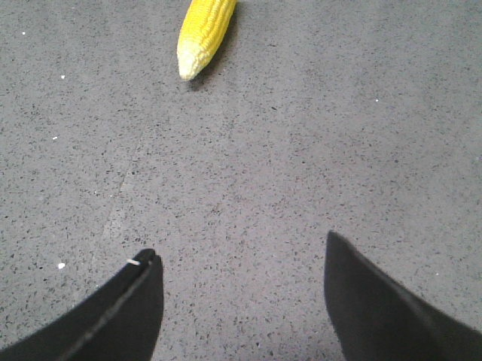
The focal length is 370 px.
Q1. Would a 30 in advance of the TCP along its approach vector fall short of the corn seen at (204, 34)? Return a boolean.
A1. false

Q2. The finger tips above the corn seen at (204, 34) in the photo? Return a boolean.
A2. False.

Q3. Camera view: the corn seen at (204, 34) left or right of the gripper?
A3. Looks like left.

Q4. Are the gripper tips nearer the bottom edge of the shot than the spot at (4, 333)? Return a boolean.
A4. False.

